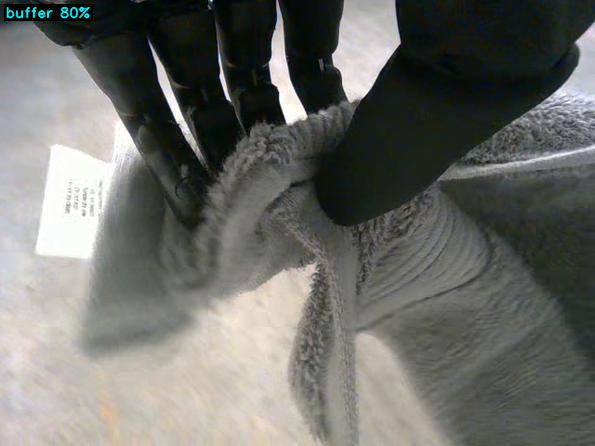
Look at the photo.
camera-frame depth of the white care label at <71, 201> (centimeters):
76
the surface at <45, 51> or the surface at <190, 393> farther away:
surface at <45, 51>
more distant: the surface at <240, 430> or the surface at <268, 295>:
surface at <268, 295>
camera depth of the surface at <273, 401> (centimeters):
54
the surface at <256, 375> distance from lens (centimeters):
56
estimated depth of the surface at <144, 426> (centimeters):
53
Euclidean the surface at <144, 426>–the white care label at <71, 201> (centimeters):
48
